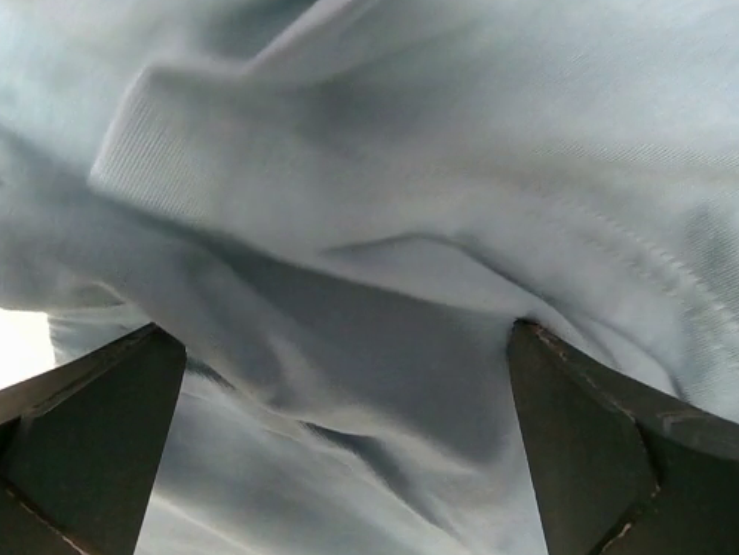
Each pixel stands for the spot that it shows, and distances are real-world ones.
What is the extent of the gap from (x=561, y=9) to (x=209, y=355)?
0.111m

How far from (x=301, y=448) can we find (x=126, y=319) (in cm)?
6.2

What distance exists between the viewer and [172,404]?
0.471 feet

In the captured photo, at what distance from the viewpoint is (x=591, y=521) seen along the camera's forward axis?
0.314 feet

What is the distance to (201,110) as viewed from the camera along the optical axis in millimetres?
122

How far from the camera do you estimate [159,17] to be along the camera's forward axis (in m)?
0.116

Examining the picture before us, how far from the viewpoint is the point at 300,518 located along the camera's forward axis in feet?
0.606

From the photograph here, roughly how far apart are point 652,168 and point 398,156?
0.055 m

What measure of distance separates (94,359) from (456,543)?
0.418 ft

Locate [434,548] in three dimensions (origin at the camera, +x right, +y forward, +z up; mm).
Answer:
(21, 187, -87)

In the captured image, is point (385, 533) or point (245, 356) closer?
point (245, 356)

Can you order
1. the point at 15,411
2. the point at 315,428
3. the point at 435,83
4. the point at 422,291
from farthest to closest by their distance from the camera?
the point at 315,428
the point at 422,291
the point at 435,83
the point at 15,411

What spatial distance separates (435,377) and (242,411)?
0.056 meters

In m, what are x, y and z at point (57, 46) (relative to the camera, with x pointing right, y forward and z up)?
(-0.067, 0.123, 0.050)

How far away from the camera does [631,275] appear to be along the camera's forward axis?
0.457ft

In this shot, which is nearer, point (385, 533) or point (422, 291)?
point (422, 291)

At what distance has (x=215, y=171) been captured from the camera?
127 mm

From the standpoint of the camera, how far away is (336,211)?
0.428ft

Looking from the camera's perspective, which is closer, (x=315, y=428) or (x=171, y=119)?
(x=171, y=119)

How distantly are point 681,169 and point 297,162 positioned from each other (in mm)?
83

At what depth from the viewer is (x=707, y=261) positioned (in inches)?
5.33

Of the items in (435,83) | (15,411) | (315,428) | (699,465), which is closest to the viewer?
(699,465)

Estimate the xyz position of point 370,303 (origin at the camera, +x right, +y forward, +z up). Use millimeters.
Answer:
(0, 147, -6)
